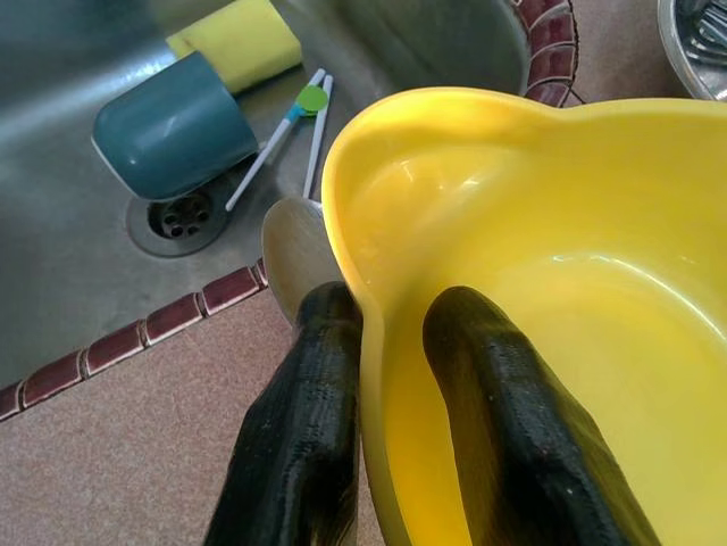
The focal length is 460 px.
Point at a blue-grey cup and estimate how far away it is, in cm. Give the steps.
Pixel: (175, 130)
Edges: (111, 169), (232, 97)
Span in pixels = sqrt((232 - 111)^2 + (169 - 97)^2) = 141 px
True span: about 9.2 cm
Depth = focal length * true span / span in pixels = 460 * 9.2 / 141 = 30.0 cm
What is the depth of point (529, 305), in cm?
12.9
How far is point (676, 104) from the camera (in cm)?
9.4
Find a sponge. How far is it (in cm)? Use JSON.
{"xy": [245, 40], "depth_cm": 37.5}
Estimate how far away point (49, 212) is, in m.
0.356
